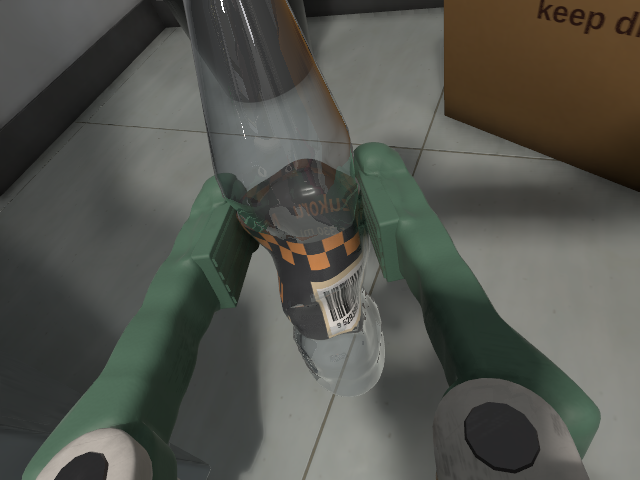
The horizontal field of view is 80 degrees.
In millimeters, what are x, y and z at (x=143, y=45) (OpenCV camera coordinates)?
(-499, -550, 1083)

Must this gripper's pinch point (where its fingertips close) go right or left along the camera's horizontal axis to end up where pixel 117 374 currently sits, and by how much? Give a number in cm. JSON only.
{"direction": "left", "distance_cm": 3.6}

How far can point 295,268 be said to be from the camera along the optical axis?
11.2 centimetres

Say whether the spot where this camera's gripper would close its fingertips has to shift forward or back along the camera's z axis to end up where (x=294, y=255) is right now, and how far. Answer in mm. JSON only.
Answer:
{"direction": "back", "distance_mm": 25}

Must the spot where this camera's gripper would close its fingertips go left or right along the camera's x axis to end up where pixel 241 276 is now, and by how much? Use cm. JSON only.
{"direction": "left", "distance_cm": 1.9}

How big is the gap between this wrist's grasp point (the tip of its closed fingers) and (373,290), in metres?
0.360

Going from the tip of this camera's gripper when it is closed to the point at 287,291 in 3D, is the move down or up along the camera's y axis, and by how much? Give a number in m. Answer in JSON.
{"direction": "down", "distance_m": 0.031}

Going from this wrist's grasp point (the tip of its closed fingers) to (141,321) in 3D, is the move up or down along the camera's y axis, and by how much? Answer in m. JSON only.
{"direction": "down", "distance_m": 0.034}

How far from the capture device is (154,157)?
77.2cm

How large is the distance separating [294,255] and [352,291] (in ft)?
0.081

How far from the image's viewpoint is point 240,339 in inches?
19.26

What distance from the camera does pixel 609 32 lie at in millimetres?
370

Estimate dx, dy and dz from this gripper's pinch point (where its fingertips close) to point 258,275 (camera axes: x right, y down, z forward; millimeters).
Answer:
(-81, 65, 404)

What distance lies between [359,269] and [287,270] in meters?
0.022

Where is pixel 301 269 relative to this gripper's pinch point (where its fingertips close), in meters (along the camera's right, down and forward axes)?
(0.000, 0.024, -0.024)

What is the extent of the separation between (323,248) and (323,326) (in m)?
0.033

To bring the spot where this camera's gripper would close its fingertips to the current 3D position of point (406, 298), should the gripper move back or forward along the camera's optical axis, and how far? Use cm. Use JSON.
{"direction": "forward", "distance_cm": 32.7}

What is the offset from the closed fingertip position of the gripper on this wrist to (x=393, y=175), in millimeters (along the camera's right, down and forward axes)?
(28, -4, -21)

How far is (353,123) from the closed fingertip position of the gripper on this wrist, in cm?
57.0

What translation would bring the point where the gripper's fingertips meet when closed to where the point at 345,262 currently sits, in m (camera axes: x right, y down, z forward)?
(0.013, 0.021, -0.024)
